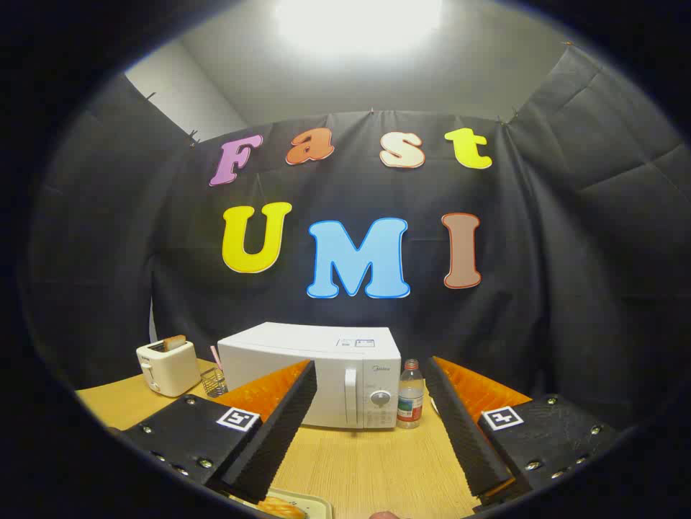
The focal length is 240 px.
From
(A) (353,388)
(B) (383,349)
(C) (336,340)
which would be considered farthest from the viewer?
(C) (336,340)

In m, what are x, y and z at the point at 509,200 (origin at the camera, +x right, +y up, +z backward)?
(0.611, 0.267, -0.709)

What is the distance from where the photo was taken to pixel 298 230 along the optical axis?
86.2cm

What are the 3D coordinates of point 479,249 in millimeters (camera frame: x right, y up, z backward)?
(464, 46, -726)

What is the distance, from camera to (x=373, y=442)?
1.179 ft

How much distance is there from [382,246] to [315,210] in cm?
29.7

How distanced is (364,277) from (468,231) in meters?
0.413

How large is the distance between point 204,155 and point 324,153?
74.4 centimetres

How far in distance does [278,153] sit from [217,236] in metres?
0.508

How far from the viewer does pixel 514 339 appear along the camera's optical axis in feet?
2.051

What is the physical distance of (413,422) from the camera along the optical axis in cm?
39.6

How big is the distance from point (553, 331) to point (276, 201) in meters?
1.161

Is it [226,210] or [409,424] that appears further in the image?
[226,210]

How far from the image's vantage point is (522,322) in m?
0.618

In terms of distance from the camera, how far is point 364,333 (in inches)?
22.81

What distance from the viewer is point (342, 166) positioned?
0.878 metres

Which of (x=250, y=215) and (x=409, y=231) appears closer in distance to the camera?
(x=409, y=231)

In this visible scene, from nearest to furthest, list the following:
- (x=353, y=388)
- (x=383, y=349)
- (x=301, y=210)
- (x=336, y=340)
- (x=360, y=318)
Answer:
(x=353, y=388), (x=383, y=349), (x=336, y=340), (x=360, y=318), (x=301, y=210)

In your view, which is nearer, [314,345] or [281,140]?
[314,345]

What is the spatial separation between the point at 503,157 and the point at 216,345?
59.39 inches

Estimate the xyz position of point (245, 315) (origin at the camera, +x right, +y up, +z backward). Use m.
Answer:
(-0.391, -0.240, -0.833)

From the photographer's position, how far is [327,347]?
0.456m

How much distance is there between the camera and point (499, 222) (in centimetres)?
71.7
